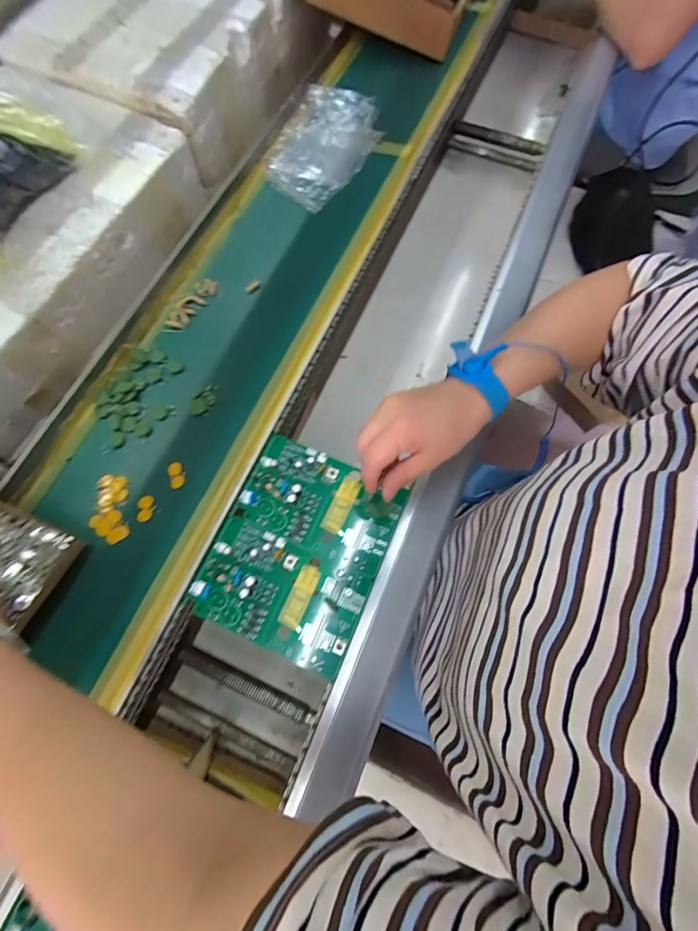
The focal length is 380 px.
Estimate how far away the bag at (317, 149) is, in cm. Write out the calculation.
Edge pixels: (357, 92), (290, 199)
True size ~ 17.7 cm
Apparent size = sqrt((357 - 290)**2 + (199 - 92)**2) = 126 px
Distance = focal length * true size / apparent size = 380 * 17.7 / 126 = 53.4 cm
